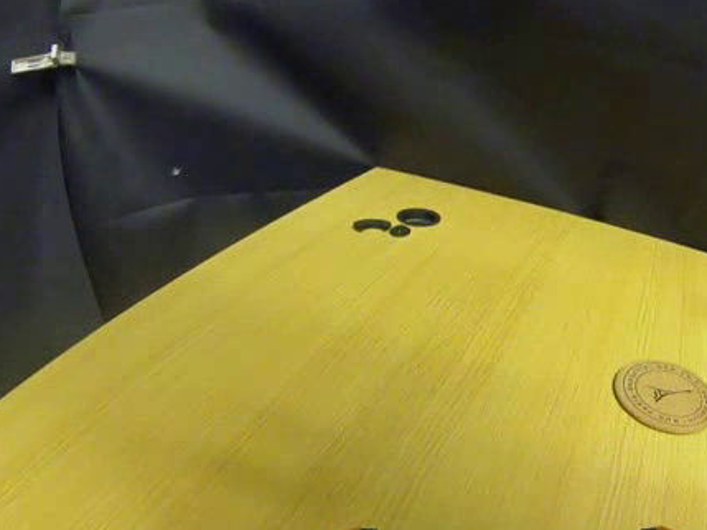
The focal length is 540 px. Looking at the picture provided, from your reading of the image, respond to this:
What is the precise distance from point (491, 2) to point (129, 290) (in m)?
0.655

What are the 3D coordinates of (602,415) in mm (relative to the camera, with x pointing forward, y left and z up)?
(326, -171, -121)

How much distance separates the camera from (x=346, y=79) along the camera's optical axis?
0.656 m

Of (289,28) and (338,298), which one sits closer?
(338,298)

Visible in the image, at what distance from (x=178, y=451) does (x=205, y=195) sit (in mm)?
504

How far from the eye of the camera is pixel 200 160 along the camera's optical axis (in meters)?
0.719

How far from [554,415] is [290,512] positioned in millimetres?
194

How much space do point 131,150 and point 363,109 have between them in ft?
1.090

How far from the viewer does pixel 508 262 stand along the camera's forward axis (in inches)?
20.77

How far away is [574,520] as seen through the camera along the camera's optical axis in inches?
9.81

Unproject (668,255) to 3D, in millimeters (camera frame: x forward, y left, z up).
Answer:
(553, -374, 18)

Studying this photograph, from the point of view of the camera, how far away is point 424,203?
657 mm

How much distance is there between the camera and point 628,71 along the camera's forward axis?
19.36 inches

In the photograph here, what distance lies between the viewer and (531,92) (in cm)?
56.7

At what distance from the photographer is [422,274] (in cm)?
50.9

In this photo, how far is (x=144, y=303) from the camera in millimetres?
461

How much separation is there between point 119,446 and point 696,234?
660 mm

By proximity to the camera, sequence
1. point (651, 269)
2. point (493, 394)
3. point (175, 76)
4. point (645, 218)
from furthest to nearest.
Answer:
1. point (175, 76)
2. point (645, 218)
3. point (651, 269)
4. point (493, 394)

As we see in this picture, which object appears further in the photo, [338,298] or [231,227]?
[231,227]

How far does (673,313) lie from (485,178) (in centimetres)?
32.2

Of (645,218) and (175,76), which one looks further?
(175,76)

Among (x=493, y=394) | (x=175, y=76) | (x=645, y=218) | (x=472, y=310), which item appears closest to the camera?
(x=493, y=394)

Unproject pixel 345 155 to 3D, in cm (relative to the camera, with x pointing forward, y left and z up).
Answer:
(73.5, 1.7, 17.4)
